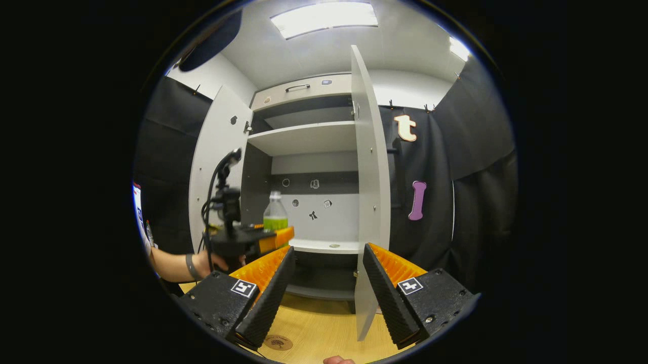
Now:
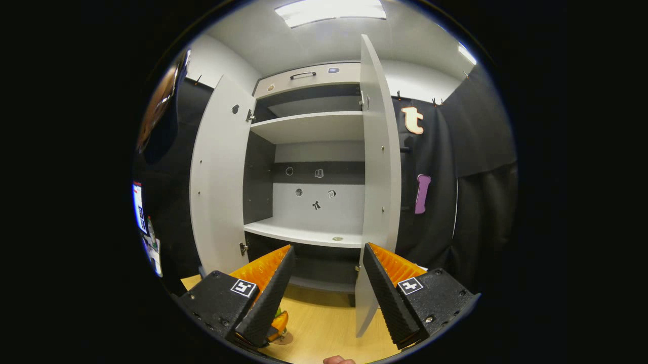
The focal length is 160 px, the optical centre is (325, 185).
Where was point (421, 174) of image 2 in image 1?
[417, 180]
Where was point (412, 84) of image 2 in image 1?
[404, 91]
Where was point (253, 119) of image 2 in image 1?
[250, 131]
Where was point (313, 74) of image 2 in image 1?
[307, 86]
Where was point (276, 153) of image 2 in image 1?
[272, 165]
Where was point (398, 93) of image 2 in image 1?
[390, 102]
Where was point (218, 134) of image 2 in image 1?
[217, 144]
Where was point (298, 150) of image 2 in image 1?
[294, 161]
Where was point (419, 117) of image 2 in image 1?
[412, 124]
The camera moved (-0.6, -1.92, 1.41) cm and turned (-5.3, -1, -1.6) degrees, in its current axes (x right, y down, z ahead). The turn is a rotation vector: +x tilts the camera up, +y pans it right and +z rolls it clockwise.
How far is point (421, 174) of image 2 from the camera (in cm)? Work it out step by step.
Match in image 1: (417, 180)
Lens distortion: too large to triangulate
Depth by eye ~ 87.7 cm
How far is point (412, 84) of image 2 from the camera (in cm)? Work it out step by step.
Match in image 1: (404, 91)
Lens distortion: too large to triangulate
Depth by eye ~ 103.7 cm
